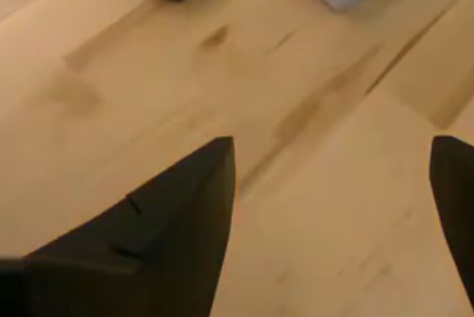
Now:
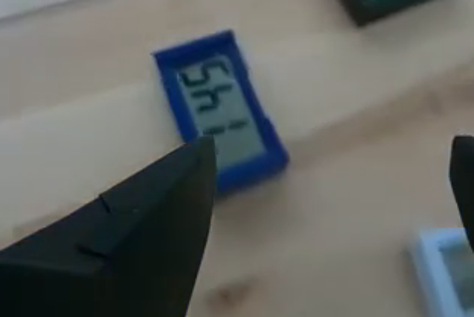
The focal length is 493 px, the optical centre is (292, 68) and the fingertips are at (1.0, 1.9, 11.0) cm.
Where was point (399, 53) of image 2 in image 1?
out of view
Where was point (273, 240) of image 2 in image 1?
[226, 5]
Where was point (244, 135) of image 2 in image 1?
out of view
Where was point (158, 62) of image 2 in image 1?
out of view
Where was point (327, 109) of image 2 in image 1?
out of view
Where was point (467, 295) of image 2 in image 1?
out of view
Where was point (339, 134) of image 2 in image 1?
out of view
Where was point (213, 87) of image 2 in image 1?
out of view
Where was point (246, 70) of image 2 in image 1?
out of view
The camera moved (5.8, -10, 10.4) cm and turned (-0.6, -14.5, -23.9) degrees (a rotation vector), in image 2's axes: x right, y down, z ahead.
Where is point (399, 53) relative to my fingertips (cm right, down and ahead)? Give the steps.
Same point in image 1: out of view, so can't triangulate
Depth: about 22.2 cm
Right of the camera = (x - centre x) * depth / focal length = (399 - 292) * 22.2 / 493 = 4.8 cm
Down from the camera = (y - centre y) * depth / focal length = (53 - 68) * 22.2 / 493 = -0.7 cm
From the fingertips = (right, down, depth) - fingertips = (4.8, -0.7, 22.2) - (1.0, 1.9, 11.0) = (3.8, -2.6, 11.2) cm
Between the fingers? no
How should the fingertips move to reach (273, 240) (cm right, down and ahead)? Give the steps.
Same point in image 1: (226, 5)
Lens distortion: small
Corrected for the turn = (226, 5) rotated by (0.6, 14.5, 23.9) degrees = (380, 4)
Shift in y = 4 - 240 = -236 px
Pixels from centre = 4 - 68 = -64 px
Depth = (focal length * move down - pixels from centre * move ahead) / shift = (493 * (-10) - (-64) * 10.4) / (-236) = (-4930 - (-665.6)) / (-236) = -4264.4 / (-236) = 18.1 cm
Right of the camera = (x - centre x) * depth / focal length = (273 - 292) * 18.1 / 493 = -0.7 cm
Down from the camera = (y - centre y) * depth / focal length = (240 - 68) * 18.1 / 493 = 6.3 cm
From the fingertips = (right, down, depth) - fingertips = (-0.7, 6.3, 18.1) - (1.0, 1.9, 11.0) = (-1.7, 4.4, 7.1) cm
Between the fingers? no
